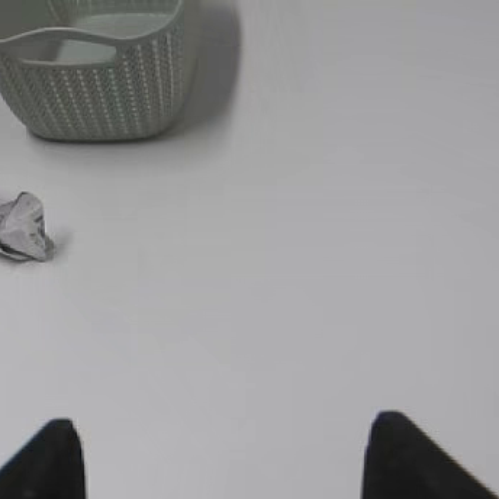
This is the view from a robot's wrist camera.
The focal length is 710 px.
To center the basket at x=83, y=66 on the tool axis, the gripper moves 8.6 centimeters left and 3.1 centimeters up.
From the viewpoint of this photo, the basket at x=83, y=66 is 46.9 centimeters away.
